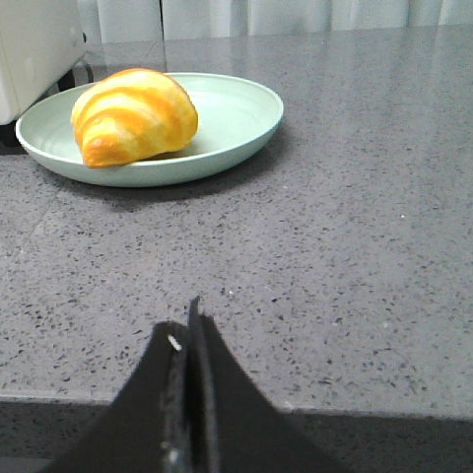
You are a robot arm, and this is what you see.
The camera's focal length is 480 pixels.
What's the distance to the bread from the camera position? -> Approx. 28.3 cm
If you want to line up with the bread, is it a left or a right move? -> Left
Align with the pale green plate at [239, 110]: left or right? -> Right
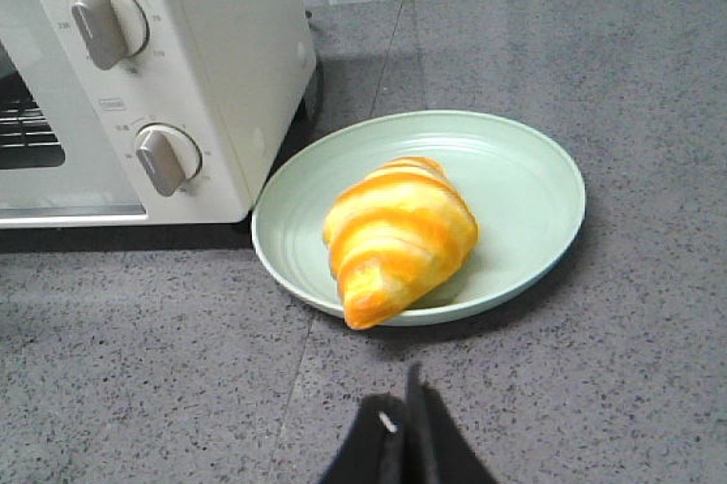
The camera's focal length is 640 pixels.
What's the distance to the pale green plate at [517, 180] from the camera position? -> Approx. 41.0 cm
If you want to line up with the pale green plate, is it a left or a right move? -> Right
